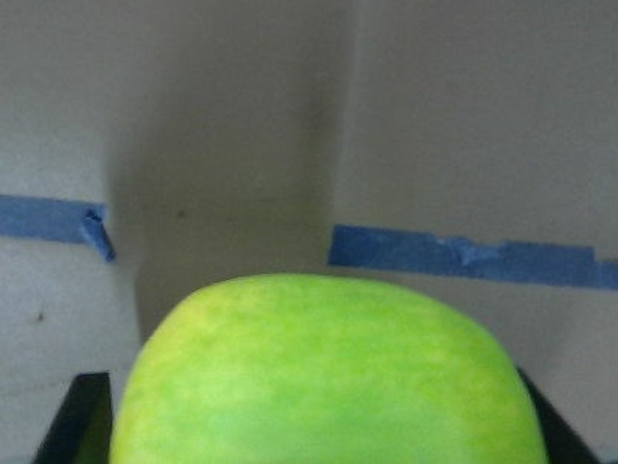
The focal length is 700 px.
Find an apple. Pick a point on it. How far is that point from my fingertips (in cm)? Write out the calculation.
Where the fingertips would meet: at (292, 392), depth ≈ 16.0 cm
Apple: at (329, 398), depth ≈ 10.8 cm
Forward = object depth - fingertip depth = 10.8 - 16.0 = -5.2 cm
Right of the fingertips ≈ 0.2 cm
Down from the fingertips ≈ -1.8 cm
Straight-line distance = sqrt(forward^2 + right^2 + down^2) = sqrt((-5.2)^2 + 0.2^2 + (-1.8)^2) = 5.5 cm
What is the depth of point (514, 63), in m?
0.146
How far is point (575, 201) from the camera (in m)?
0.153
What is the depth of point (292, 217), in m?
0.155
